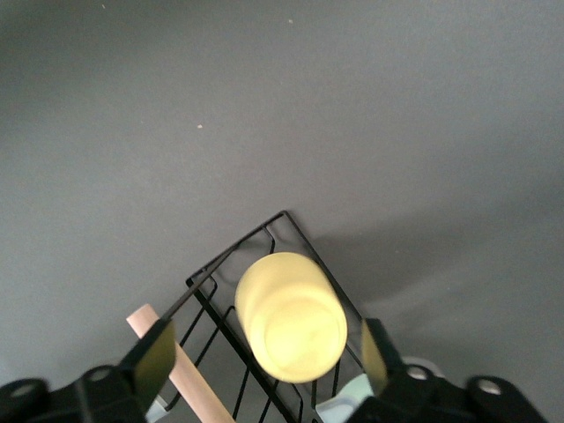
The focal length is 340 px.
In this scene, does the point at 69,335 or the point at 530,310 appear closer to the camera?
the point at 530,310

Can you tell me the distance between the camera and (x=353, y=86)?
0.316 m

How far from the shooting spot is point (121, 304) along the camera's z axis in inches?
15.17

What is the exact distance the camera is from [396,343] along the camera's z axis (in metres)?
0.352

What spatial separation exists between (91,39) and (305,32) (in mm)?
215

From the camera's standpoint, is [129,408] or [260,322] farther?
[260,322]

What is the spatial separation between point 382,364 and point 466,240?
254 millimetres

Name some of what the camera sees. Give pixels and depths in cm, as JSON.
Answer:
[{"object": "upturned yellow plastic cup", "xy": [291, 317], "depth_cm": 19.5}]

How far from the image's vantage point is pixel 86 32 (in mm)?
339

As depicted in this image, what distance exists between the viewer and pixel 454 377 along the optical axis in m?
0.351

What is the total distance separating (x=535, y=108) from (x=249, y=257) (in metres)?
0.299

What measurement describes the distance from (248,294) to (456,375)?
0.258m

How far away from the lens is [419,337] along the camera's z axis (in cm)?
34.8

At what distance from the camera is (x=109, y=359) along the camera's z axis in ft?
1.312

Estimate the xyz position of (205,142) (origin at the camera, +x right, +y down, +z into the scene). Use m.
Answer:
(-0.079, -0.071, 0.343)

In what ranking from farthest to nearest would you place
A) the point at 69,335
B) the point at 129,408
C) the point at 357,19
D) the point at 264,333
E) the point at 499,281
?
1. the point at 69,335
2. the point at 499,281
3. the point at 357,19
4. the point at 264,333
5. the point at 129,408

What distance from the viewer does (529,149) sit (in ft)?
1.004

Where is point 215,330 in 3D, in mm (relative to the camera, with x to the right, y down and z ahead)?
(-75, 128, 367)
